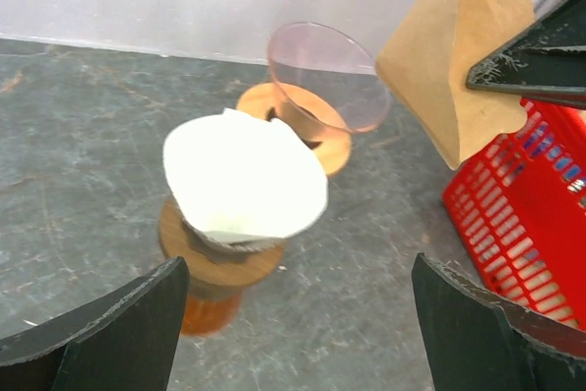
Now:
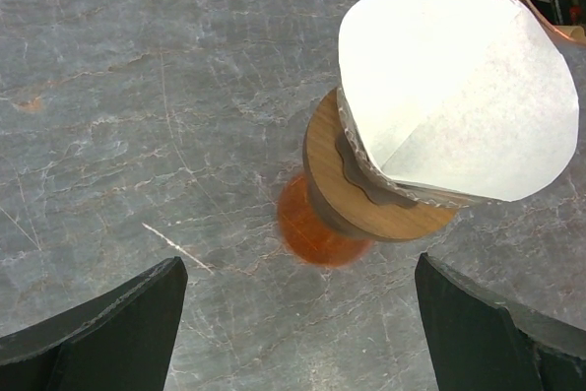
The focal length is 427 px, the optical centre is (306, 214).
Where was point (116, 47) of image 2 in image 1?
out of view
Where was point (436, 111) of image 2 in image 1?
[229, 188]
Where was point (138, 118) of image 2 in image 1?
[19, 231]
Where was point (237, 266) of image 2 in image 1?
hidden
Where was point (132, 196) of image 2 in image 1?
[14, 297]
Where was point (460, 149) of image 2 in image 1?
[245, 209]
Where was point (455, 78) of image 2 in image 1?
[240, 168]
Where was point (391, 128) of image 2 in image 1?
[200, 200]
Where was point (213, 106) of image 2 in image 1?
[90, 215]
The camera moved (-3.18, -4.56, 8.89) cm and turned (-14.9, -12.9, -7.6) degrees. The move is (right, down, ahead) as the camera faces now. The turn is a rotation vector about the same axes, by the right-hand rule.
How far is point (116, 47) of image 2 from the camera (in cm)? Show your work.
Same point in image 1: out of view, so can't triangulate
Depth by eye ≈ 37.1 cm
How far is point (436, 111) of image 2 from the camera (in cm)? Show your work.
Same point in image 1: (229, 188)
Lens distortion: small
Corrected for the turn = (229, 188) rotated by (14.9, 12.9, 7.6) degrees = (337, 69)
Shift in x = 337 - 436 = -99 px
Pixels from centre = 337 - 306 = 31 px
Depth = (focal length * move right - pixels from centre * move ahead) / shift = (427 * (-3.18) - 31 * 8.89) / (-99) = (-1357.86 - 275.59) / (-99) = -1633.45 / (-99) = 16.5 cm
